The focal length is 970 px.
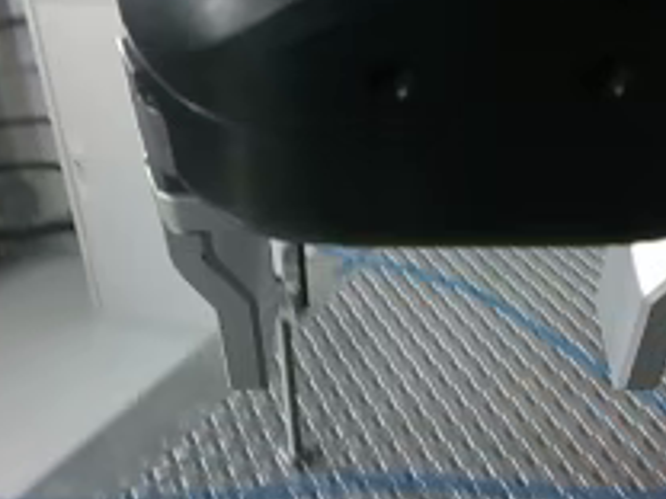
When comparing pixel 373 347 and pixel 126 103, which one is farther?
pixel 126 103

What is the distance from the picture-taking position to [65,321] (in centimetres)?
211.9

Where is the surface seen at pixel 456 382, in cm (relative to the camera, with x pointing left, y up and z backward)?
(-8.2, -8.9, -64.1)

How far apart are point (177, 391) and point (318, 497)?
0.496 feet

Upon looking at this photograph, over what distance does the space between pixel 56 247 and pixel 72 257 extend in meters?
0.07

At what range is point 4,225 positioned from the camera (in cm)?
239.7

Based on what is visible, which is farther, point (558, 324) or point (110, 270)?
point (110, 270)

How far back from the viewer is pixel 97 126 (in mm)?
1881

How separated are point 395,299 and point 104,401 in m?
1.20

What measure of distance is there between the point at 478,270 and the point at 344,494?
0.942 feet

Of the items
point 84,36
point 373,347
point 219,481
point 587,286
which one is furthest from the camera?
point 84,36

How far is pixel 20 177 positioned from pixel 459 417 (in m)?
1.97

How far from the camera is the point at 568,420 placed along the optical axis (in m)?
0.59

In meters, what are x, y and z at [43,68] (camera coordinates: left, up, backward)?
(0.546, 0.340, -1.889)

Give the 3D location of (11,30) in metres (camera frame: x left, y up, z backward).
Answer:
(0.700, 0.476, -2.191)

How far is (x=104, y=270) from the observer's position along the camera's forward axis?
205.4 centimetres

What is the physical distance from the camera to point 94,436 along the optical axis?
2.018 feet

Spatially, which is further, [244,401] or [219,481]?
[244,401]

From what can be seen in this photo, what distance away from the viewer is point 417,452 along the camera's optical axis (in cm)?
57.6

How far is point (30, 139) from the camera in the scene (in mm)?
2302

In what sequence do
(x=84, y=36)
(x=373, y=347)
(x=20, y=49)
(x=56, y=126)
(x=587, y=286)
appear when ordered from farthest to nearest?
(x=20, y=49)
(x=56, y=126)
(x=84, y=36)
(x=587, y=286)
(x=373, y=347)

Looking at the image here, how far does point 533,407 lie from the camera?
23.94 inches

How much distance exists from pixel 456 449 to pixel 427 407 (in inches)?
1.83
